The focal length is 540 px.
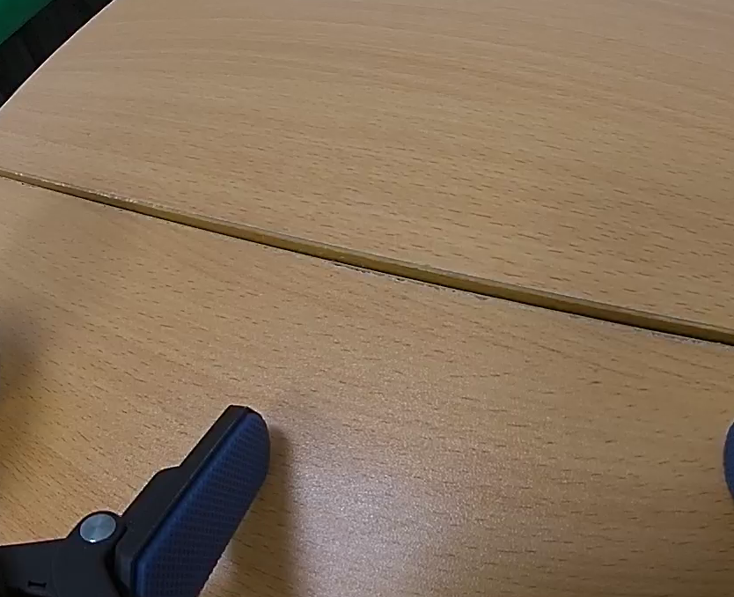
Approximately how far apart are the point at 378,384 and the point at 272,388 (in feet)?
0.082

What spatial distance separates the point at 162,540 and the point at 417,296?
8.1 centimetres

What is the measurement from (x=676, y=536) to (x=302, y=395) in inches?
3.37

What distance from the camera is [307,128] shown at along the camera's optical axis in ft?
0.561

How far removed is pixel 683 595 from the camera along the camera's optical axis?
0.081 m

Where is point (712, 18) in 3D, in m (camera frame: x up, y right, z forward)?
(0.122, 0.143, 0.175)

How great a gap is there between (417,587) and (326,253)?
0.085 m

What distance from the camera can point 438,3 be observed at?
0.204m

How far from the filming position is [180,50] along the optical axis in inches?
8.67

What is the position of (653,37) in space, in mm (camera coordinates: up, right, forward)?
(102, 107, 171)

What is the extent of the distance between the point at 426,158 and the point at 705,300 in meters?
0.087

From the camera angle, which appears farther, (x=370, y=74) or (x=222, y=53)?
(x=222, y=53)

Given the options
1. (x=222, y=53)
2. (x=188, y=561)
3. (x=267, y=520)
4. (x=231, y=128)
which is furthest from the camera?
(x=222, y=53)

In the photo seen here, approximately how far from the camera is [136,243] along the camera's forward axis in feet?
0.522

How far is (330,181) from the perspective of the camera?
155 millimetres

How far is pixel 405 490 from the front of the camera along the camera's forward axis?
0.349ft

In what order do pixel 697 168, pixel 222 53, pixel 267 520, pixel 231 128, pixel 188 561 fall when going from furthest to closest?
pixel 222 53 → pixel 231 128 → pixel 697 168 → pixel 267 520 → pixel 188 561

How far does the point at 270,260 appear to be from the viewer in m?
0.145

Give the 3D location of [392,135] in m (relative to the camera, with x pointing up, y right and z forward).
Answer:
(0.050, 0.007, 0.162)

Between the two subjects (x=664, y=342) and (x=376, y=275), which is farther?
(x=376, y=275)

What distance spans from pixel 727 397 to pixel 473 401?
57mm

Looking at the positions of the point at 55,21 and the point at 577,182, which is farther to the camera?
the point at 55,21

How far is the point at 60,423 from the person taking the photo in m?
0.131
